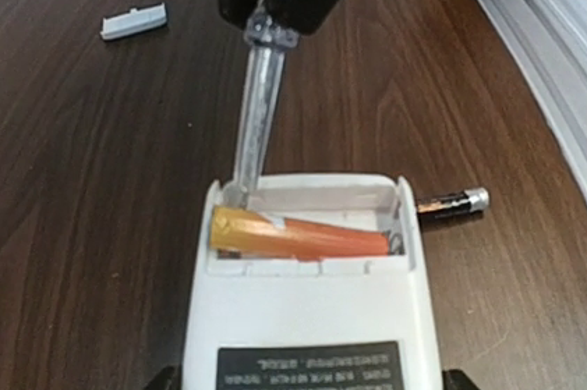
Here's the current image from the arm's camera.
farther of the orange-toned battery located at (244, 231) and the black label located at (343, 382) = orange-toned battery
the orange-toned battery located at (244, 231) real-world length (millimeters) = 42
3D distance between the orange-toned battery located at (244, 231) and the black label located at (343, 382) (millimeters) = 43
